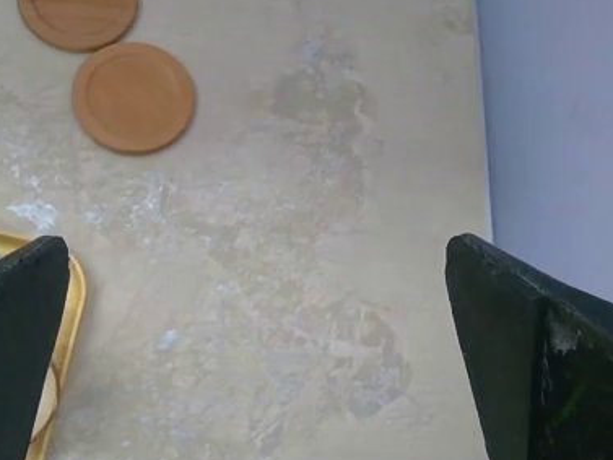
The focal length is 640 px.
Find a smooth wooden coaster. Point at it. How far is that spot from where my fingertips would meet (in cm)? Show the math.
Where the fingertips would meet: pixel (256, 247), depth ≈ 15.0 cm
Smooth wooden coaster: pixel (132, 90), depth ≈ 48.0 cm
Forward = object depth − fingertip depth = 48.0 − 15.0 = 33.0 cm
Right of the fingertips ≈ -9.5 cm
Down from the fingertips ≈ -8.3 cm
Straight-line distance = √(forward² + right² + down²) = √(33.0² + (-9.5)² + (-8.3)²) = 35.3 cm
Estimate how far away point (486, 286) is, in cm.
12.4
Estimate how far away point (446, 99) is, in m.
0.546
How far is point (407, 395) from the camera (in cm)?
46.0
